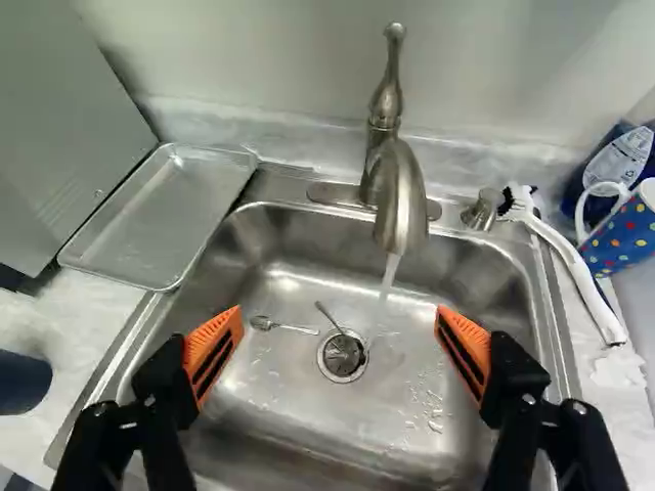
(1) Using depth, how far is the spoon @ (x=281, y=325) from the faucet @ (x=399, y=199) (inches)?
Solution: About 16.8 inches
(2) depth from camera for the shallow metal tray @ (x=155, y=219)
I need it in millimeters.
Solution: About 443 millimeters
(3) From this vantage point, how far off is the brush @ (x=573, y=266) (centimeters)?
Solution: About 36.3 centimeters
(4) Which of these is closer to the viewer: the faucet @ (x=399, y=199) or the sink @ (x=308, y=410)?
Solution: The faucet
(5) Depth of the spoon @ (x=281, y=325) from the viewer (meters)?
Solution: About 0.539 meters
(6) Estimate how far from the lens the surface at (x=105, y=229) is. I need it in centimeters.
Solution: About 42.9 centimeters
